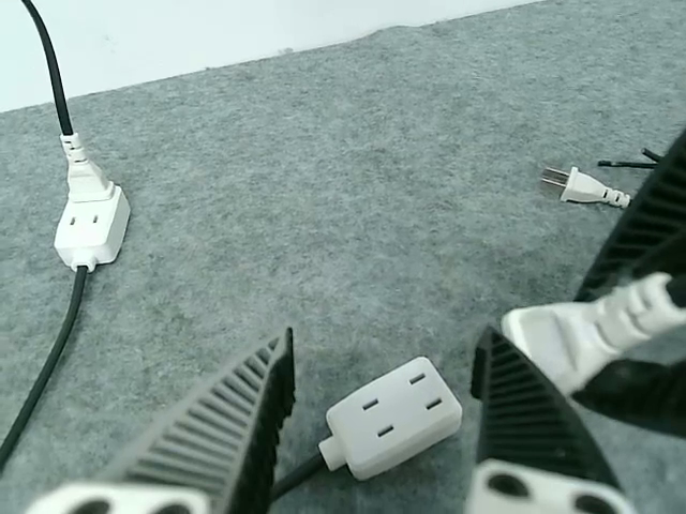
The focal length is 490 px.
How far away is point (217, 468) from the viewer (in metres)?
0.083

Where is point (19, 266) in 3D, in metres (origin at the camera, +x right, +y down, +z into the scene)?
(-0.148, 0.006, 0.231)

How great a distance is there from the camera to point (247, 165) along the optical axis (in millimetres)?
257

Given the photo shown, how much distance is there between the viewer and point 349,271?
21.7 cm

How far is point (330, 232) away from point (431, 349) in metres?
0.071

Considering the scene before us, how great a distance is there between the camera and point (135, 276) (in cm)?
21.9

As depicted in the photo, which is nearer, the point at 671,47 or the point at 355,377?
the point at 355,377

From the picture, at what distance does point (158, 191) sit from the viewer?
0.816ft

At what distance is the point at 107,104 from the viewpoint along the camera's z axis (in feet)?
0.980

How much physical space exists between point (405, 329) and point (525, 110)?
0.500 ft

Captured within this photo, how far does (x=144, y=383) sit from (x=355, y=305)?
0.294ft

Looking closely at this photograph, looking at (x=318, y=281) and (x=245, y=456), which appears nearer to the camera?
(x=245, y=456)

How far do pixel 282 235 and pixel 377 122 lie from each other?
0.297 feet

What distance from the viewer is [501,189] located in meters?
0.239

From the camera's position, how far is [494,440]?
8.2cm

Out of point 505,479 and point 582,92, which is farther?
point 582,92

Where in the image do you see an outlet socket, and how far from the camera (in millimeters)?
(391, 418), 166 millimeters

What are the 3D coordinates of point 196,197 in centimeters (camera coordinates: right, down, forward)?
(-6.8, -2.8, 24.5)
